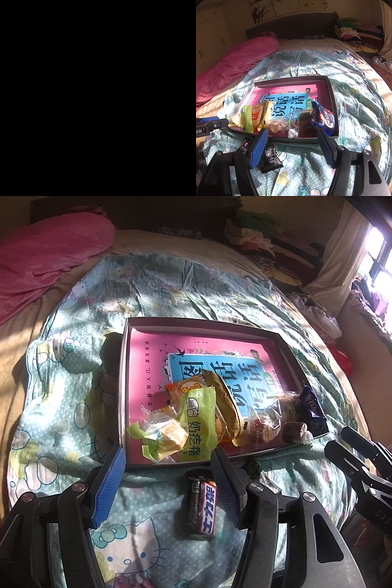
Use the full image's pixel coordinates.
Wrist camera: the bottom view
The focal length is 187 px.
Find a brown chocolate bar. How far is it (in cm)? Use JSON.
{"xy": [205, 507], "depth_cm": 16.6}
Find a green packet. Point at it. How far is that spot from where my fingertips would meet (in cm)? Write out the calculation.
Where the fingertips would meet: pixel (169, 451), depth ≈ 13.1 cm
Green packet: pixel (199, 428), depth ≈ 18.0 cm
Ahead = object depth − fingertip depth = 18.0 − 13.1 = 4.9 cm
Right of the fingertips ≈ 2.9 cm
Down from the fingertips ≈ -0.9 cm
Straight-line distance = √(ahead² + right² + down²) = √(4.9² + 2.9² + (-0.9)²) = 5.8 cm
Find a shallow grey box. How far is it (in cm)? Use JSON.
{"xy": [204, 322], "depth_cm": 29.7}
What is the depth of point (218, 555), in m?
0.151
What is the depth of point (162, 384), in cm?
24.8
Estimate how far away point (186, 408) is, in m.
0.172
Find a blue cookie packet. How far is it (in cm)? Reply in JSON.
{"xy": [314, 410], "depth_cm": 20.2}
